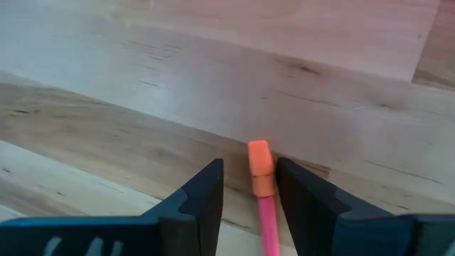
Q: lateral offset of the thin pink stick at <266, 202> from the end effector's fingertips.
Right by 4 mm.
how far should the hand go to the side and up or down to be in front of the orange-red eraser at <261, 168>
Right by 1 mm, up by 7 mm.
